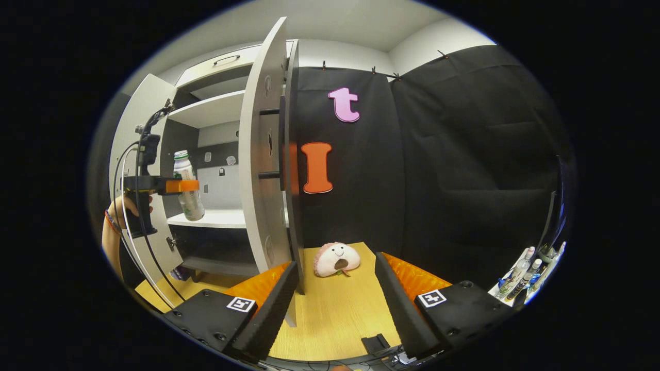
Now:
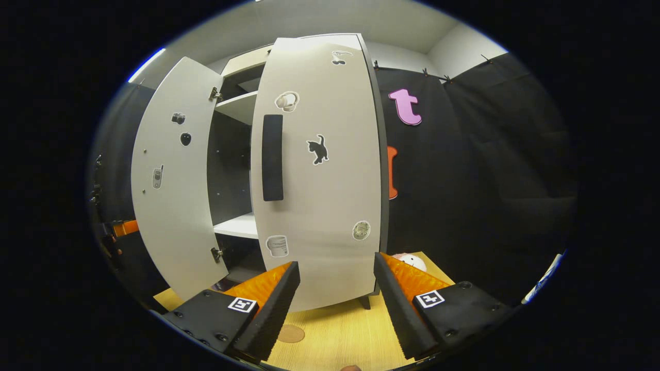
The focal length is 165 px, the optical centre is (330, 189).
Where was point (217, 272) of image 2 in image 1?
[173, 260]
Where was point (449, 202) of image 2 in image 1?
[387, 194]
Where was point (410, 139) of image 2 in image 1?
[346, 136]
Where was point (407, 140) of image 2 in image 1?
[342, 137]
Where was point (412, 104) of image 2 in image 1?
[351, 102]
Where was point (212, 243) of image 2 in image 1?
[166, 234]
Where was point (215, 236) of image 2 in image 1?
[169, 227]
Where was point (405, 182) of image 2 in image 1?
[340, 176]
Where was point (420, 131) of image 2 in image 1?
[357, 127]
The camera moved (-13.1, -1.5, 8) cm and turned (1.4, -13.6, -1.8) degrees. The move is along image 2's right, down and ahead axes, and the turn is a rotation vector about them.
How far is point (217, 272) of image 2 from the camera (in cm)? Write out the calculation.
Same point in image 1: (173, 260)
Lens distortion: too large to triangulate
Depth by eye ≈ 35.3 cm
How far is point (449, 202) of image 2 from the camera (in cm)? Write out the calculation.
Same point in image 1: (387, 194)
Lens distortion: too large to triangulate
Depth by eye ≈ 77.7 cm
